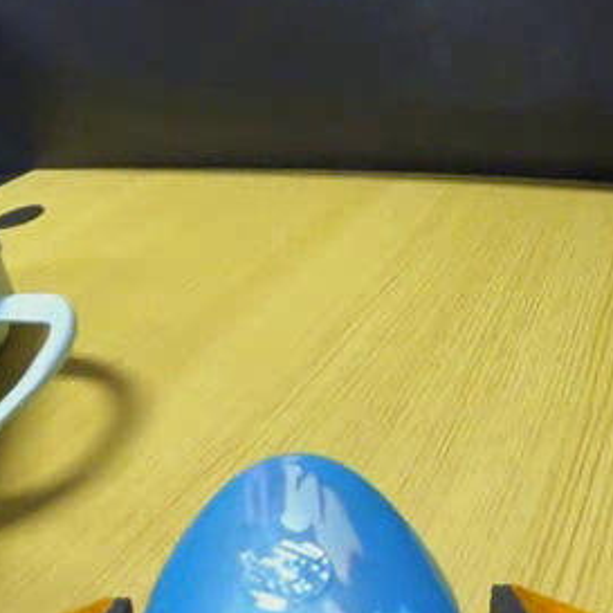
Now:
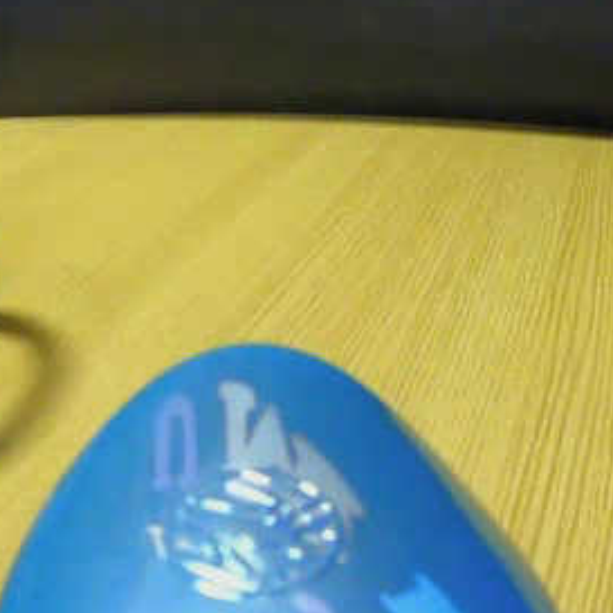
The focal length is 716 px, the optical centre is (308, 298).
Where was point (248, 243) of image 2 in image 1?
[312, 296]
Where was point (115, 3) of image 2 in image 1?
[185, 62]
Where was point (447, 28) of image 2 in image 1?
[500, 87]
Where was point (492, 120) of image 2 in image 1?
[545, 175]
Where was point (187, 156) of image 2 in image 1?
[256, 210]
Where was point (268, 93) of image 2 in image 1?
[332, 149]
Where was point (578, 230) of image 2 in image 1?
out of view
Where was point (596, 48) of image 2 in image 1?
out of view
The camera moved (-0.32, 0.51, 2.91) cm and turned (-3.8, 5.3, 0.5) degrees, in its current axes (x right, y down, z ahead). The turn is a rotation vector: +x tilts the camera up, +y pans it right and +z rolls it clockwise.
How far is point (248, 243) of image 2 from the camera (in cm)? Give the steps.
Same point in image 1: (312, 296)
Lens distortion: too large to triangulate
Estimated depth: about 39.2 cm
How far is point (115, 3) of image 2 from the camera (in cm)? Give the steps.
Same point in image 1: (185, 62)
Lens distortion: too large to triangulate
Estimated depth: about 54.0 cm
